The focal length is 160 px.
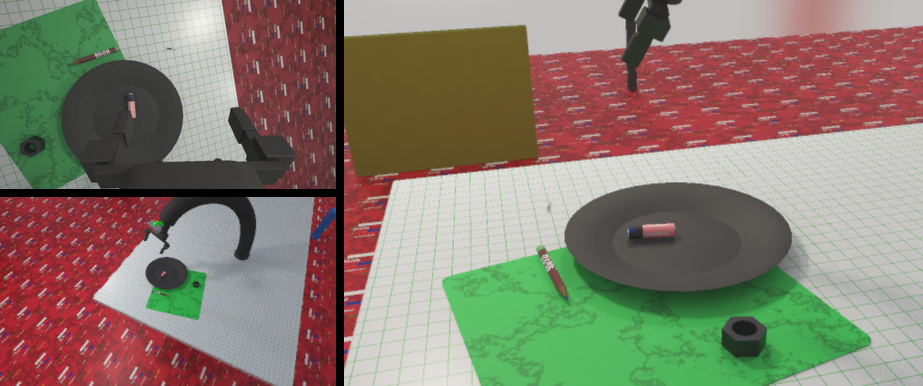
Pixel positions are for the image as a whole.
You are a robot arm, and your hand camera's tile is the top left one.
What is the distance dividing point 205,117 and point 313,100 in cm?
167.0

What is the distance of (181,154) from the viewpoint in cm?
38.9

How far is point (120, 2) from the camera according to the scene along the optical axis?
1.074ft

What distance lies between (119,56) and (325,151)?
2.175 metres

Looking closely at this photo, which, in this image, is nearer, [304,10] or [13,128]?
[13,128]

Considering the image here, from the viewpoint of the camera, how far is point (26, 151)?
29.9 centimetres

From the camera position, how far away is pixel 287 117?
1449 millimetres

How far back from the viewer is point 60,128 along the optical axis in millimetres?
321

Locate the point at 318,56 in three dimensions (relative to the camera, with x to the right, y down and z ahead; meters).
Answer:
(1.358, -0.344, 1.470)

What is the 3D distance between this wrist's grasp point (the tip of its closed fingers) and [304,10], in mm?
1842

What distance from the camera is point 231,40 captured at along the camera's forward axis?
1.253m

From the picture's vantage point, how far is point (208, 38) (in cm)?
37.9

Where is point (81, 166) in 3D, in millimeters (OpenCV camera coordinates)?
(-179, 150, 337)

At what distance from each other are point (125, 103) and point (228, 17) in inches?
47.23

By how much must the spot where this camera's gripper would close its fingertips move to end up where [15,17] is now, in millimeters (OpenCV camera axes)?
(-282, -158, 135)

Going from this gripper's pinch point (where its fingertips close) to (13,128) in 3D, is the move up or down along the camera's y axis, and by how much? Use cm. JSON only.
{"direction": "down", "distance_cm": 4.4}

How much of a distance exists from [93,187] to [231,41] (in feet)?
4.165

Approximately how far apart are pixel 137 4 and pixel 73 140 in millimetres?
299

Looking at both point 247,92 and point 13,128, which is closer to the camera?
point 13,128

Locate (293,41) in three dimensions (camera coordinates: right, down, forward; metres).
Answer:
(1.069, -0.450, 1.389)

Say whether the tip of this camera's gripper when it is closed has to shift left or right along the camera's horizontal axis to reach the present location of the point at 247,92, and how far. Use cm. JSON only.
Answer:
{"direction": "right", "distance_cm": 63.7}

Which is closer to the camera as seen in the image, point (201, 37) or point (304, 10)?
point (201, 37)

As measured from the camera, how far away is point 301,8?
4.517 feet

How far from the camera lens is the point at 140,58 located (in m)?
0.346

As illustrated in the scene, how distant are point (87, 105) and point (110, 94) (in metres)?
0.049
